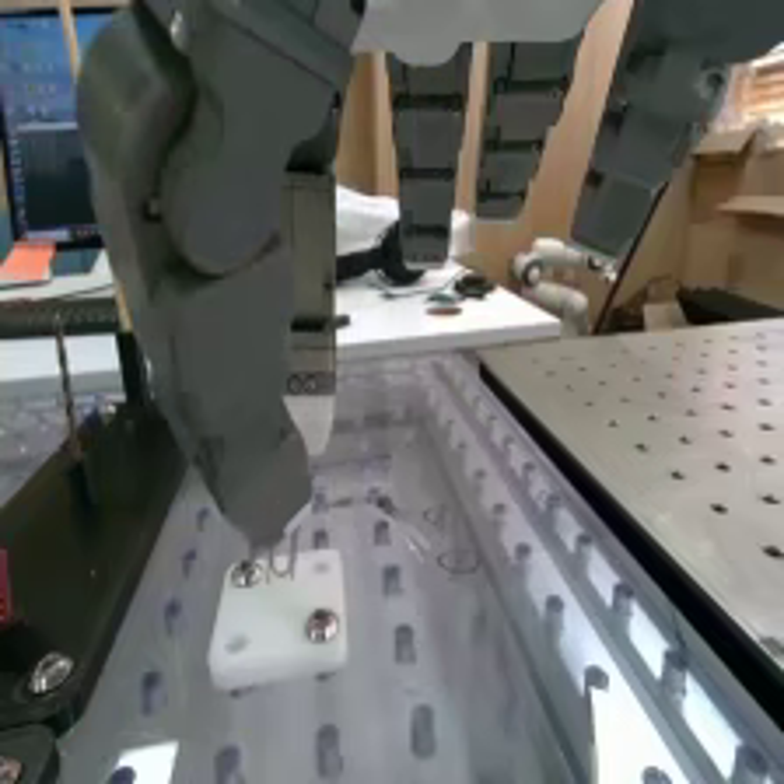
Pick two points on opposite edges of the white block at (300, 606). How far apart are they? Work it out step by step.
Real size ≈ 3.9 cm
Edges: (217, 615), (346, 602)
Apparent size = √((346 - 217)² + (615 - 602)²) = 130 px
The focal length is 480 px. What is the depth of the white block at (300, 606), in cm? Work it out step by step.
Distance from the camera = focal length · real size / apparent size = 480 · 3.9 / 130 = 14.4 cm
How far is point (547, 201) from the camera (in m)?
2.68
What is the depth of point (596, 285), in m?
2.85
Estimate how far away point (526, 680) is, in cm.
13.5
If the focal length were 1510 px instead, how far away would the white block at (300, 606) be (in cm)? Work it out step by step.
Distance from the camera = focal length · real size / apparent size = 1510 · 3.9 / 130 = 45.3 cm
